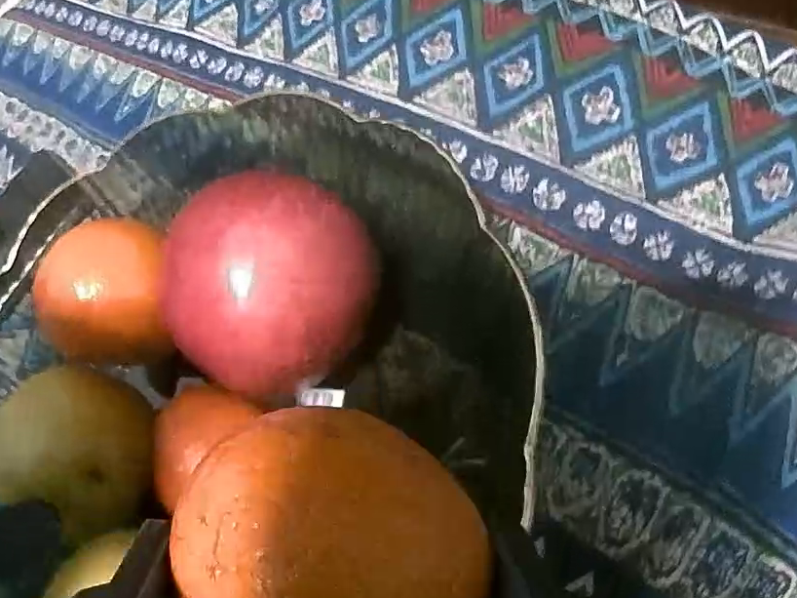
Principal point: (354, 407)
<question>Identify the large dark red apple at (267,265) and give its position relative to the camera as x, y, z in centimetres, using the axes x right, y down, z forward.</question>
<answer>(-1.8, -3.3, 16.5)</answer>
